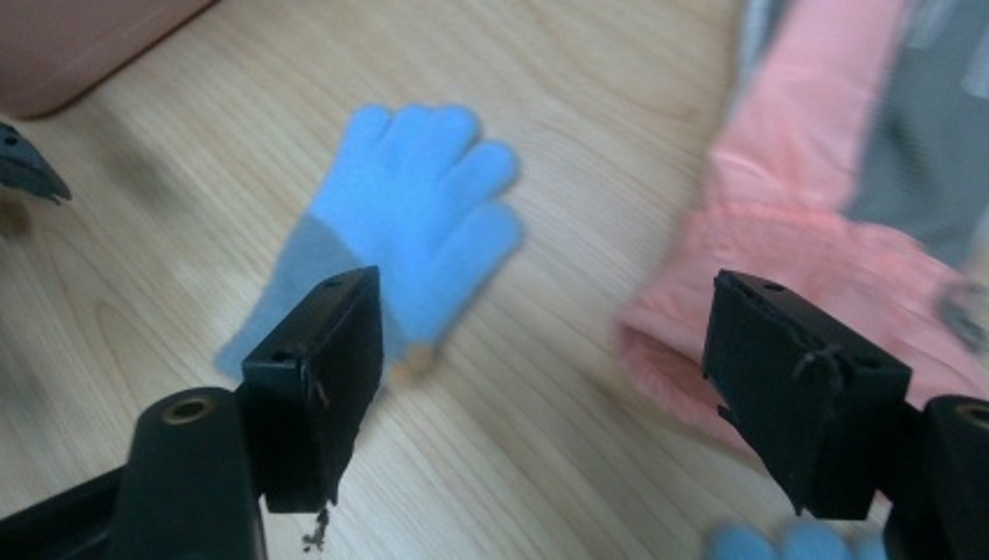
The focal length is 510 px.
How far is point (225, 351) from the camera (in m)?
0.190
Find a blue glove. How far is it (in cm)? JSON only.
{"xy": [407, 215], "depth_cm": 19.3}
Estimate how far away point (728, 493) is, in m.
0.160
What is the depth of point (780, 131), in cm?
15.7
